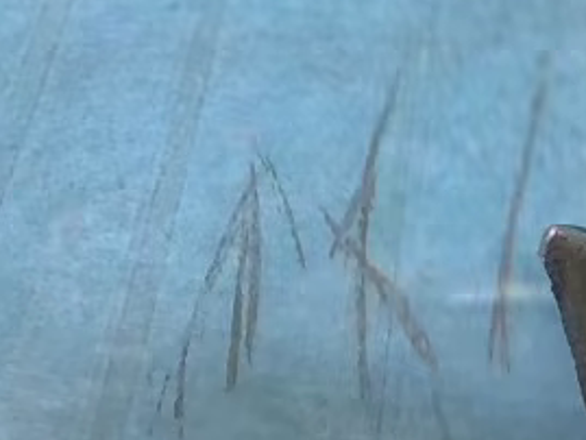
Farther one, point (x=179, y=118) or point (x=310, y=330)?
Answer: point (x=179, y=118)
How far is point (x=475, y=332) from me, looking through this camera? Report lengths in centimeters. Digits only.
Answer: 12.4
Along the viewing direction, how far away is point (x=458, y=66)? Report lengths in centimeters. Digits only.
Answer: 14.3
In this picture, how far from the camera is point (x=279, y=81)? Report lengths in centimeters. Digits only.
Answer: 15.3
What's the depth to point (x=279, y=229)? Report lengths in centimeters. Digits only.
Answer: 14.0
distance from camera to point (x=336, y=297)? Report lengths in centimeters. Digits only.
Answer: 13.2
What's the distance between point (x=336, y=297) and point (x=458, y=66)? Report lengths in centimeters. Digits only.
Answer: 4.3
